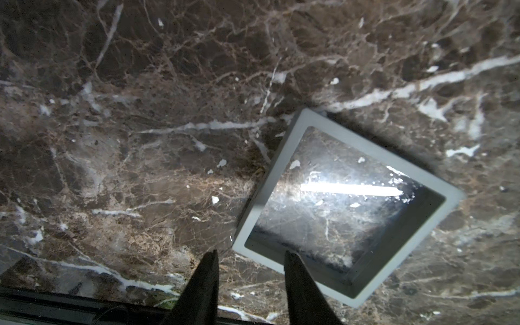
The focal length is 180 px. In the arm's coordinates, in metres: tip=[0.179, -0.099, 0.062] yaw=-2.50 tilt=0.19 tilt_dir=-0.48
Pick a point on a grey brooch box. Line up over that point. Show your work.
Grey brooch box: at (347, 205)
Where the gripper would land: (259, 219)
Gap right in the image ≈ 0.066 m
Gap up in the image ≈ 0.003 m
Image right, in the arm's axes = (cos(yaw), sin(yaw)) = (cos(-2.50), sin(-2.50)) = (-0.801, -0.598)
Image up, in the arm's axes = (-sin(yaw), cos(yaw)) = (0.598, -0.801)
Move = gap right · image right + gap up · image up = 0.066 · (-0.801, -0.598) + 0.003 · (0.598, -0.801) = (-0.051, -0.042) m
Target = tip + move = (0.179, -0.099) + (-0.051, -0.042) = (0.128, -0.141) m
Distance to move = √((-0.051)² + (-0.042)²) = 0.066 m
Already lined up (within 0.02 m)? 0.066 ≥ 0.02, so no
